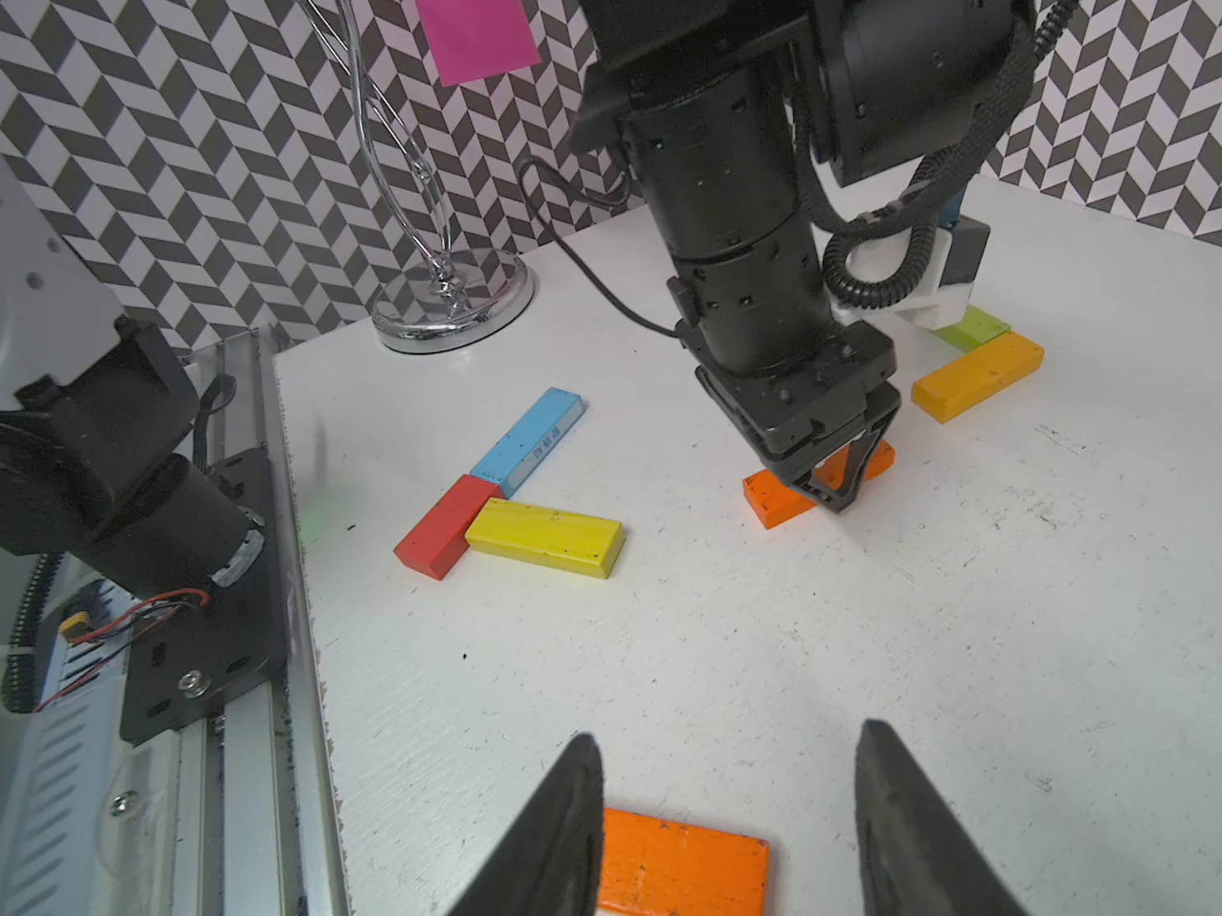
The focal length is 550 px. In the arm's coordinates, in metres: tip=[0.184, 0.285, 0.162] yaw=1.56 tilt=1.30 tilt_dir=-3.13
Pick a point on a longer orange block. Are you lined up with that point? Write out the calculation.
Longer orange block: pixel (683, 870)
Spot straight below the gripper: below the image
Gap right in the image ~ -0.018 m
Gap up in the image ~ 0.015 m
Image right, in the arm's axes = (cos(yaw), sin(yaw)) = (cos(1.56), sin(1.56)) = (0.011, 1.000)
Image up, in the arm's axes = (-sin(yaw), cos(yaw)) = (-1.000, 0.011)
Move = gap right * image right + gap up * image up = -0.018 * (0.011, 1.000) + 0.015 * (-1.000, 0.011) = (-0.015, -0.018) m
Target = tip + move = (0.184, 0.285) + (-0.015, -0.018) = (0.169, 0.267) m
Length of the move = sqrt((-0.015)**2 + (-0.018)**2) = 0.023 m
Lined up (within 0.02 m)? 0.023 >= 0.02, so no
